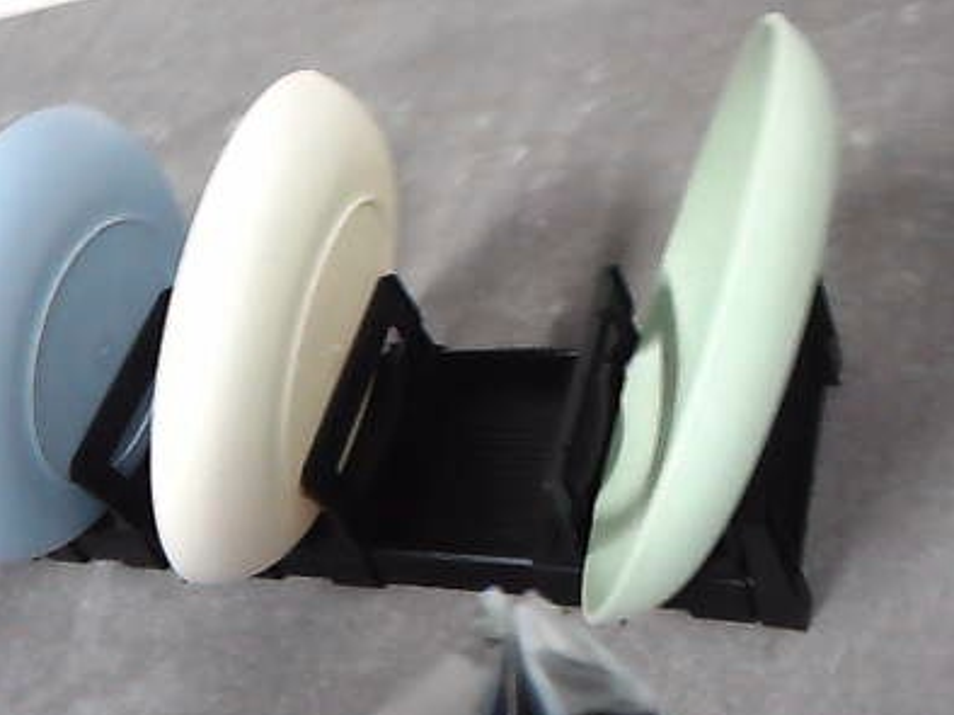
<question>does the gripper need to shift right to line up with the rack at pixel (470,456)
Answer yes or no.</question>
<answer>No.</answer>
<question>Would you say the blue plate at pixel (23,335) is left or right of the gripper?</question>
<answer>Left, judging by the image.</answer>
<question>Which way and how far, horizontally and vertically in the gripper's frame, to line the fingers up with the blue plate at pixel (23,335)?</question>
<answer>It's 18.4 cm left and 4.8 cm down in the gripper's frame.</answer>
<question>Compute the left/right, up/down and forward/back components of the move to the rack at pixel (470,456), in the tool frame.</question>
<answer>Using the gripper's own axes, the move from the fingertips to the rack at pixel (470,456) is 1.8 cm left, 11.9 cm down and 33.0 cm forward.</answer>
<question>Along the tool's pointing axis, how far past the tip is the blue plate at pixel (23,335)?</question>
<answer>28.1 cm along the approach axis.</answer>
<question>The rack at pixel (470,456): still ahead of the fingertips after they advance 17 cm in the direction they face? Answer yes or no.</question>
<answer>Yes.</answer>
